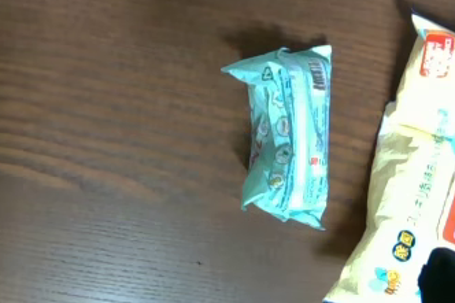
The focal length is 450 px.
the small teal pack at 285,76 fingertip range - 202 mm.
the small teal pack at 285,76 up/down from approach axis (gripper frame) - 28 mm down.
